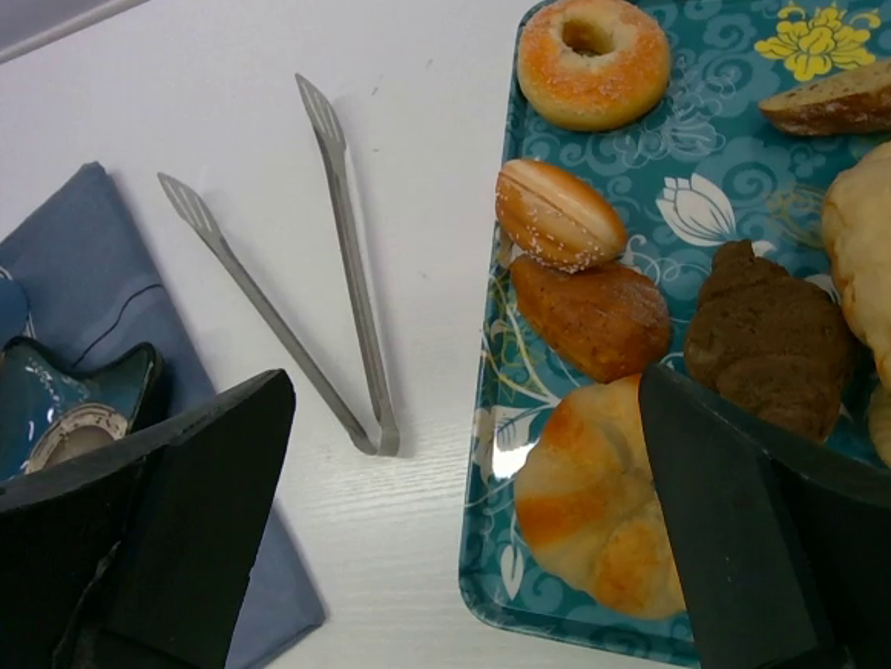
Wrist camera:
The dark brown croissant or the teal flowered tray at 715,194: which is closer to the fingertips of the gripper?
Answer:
The dark brown croissant.
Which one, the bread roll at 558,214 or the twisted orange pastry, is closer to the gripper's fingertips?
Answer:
The twisted orange pastry.
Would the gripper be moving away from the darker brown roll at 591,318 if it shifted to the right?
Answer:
No.
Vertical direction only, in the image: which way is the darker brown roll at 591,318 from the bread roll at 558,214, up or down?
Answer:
Down.
